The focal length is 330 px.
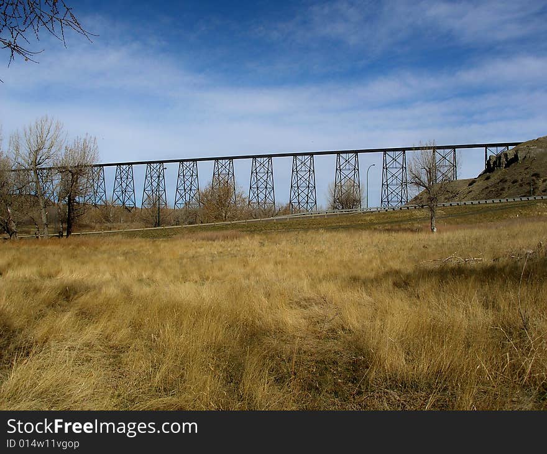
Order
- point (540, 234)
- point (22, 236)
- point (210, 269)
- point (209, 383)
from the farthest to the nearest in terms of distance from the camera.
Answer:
1. point (22, 236)
2. point (540, 234)
3. point (210, 269)
4. point (209, 383)

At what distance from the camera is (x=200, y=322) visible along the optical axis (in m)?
3.46

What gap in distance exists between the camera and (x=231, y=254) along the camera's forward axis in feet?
42.9

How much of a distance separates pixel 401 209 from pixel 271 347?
3959 cm

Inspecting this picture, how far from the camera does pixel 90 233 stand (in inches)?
1267

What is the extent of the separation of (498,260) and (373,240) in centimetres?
934

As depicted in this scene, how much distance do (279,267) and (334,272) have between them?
1.76m

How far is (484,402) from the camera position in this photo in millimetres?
2082

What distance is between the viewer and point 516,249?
7684mm

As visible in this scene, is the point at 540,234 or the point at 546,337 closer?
the point at 546,337

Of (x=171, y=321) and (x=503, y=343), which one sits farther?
(x=171, y=321)

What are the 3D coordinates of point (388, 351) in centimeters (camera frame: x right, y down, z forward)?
(95, 102, 272)

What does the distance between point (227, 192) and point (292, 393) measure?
44.7 metres

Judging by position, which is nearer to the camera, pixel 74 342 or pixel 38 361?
pixel 38 361

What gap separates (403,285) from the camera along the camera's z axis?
18.4 feet

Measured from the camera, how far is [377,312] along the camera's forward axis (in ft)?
12.3

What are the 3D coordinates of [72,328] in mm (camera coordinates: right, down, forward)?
(-2036, 1029, 3359)

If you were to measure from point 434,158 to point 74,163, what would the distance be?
86.4 feet

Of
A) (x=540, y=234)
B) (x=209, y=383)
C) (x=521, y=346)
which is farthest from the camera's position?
(x=540, y=234)

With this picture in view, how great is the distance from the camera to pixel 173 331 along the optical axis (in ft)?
10.4

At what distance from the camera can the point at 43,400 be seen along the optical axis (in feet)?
6.98

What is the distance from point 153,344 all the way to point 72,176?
2678 cm

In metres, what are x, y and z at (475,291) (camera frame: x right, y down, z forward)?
(2.50, 0.80, 4.11)
